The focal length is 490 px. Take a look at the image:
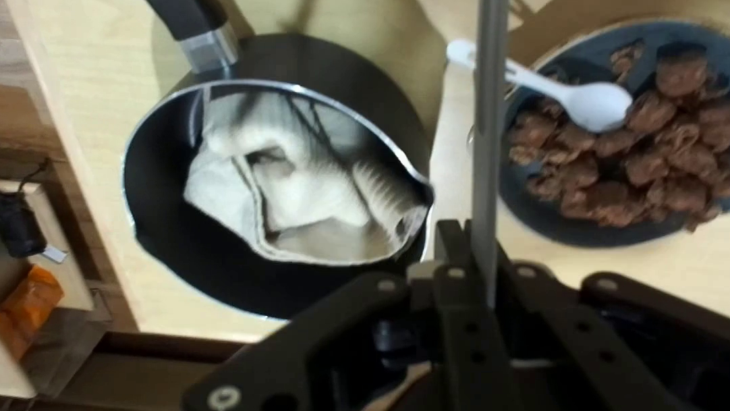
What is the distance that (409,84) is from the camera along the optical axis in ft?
1.16

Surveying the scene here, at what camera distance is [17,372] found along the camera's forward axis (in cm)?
133.2

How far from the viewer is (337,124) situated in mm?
334

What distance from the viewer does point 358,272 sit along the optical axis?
0.41 metres

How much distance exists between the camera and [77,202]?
1.57 m

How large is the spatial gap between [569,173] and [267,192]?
0.706 feet

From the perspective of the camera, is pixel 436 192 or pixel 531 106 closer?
pixel 531 106

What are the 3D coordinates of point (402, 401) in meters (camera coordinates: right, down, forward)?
(0.007, 0.035, 0.088)

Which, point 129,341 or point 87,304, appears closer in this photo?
point 87,304

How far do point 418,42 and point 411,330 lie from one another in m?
0.26

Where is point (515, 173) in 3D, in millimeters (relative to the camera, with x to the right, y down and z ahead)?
(114, -25, 371)

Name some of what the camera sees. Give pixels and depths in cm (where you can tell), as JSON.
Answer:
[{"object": "black pot", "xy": [345, 70], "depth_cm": 30.8}, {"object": "thin grey strip", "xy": [491, 98]}, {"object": "light grey spoon", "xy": [576, 100], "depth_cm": 31.8}]

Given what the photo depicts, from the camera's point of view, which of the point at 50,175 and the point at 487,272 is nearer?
the point at 487,272

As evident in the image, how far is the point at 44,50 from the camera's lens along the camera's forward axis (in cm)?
37.5

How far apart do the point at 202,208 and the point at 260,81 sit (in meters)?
0.16

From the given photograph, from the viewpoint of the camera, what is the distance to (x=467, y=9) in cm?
31.8

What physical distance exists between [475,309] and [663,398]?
0.123ft

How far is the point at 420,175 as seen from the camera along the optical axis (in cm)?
29.9
